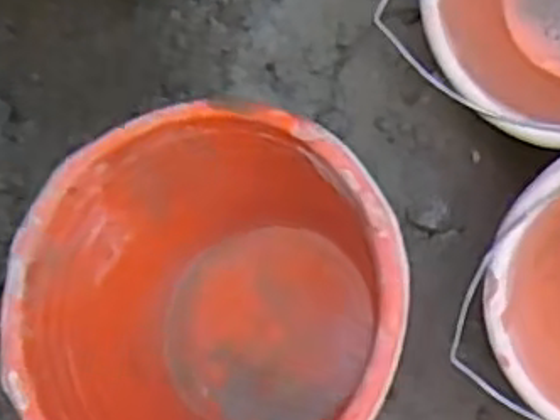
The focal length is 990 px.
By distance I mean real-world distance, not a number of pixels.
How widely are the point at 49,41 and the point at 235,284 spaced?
30.3 cm

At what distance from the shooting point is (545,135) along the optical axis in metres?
0.69

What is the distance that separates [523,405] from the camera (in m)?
0.70

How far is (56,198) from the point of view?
2.097ft

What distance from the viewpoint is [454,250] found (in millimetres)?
850

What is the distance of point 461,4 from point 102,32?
32.7cm

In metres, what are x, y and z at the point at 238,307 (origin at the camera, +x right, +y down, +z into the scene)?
(-0.028, 0.072, 0.745)

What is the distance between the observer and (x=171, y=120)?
0.64 m

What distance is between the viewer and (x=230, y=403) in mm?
741

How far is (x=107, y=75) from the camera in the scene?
2.954 ft

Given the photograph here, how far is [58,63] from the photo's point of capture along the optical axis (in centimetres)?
90.8

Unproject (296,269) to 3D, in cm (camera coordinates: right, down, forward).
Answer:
(1.4, 4.5, 76.0)

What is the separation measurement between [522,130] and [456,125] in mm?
154

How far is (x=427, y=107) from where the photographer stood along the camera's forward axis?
2.778 ft

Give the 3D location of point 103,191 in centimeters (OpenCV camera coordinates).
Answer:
(-10.9, -1.2, 66.3)
